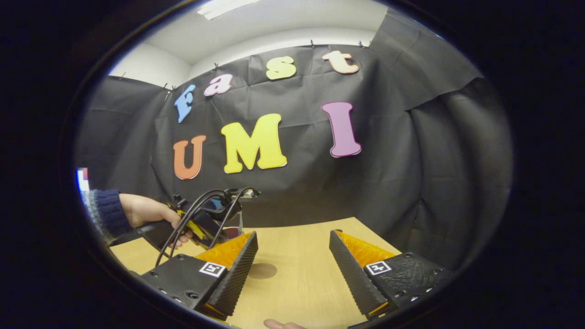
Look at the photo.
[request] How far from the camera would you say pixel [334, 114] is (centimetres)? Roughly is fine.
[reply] 65 cm
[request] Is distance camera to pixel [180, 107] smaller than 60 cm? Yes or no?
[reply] No
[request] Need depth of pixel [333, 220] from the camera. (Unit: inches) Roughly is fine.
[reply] 28 in
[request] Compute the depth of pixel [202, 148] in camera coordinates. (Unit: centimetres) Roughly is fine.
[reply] 78 cm
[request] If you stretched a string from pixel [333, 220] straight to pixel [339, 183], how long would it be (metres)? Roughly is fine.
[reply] 0.23 m
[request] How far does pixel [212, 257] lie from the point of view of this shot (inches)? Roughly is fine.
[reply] 3 in
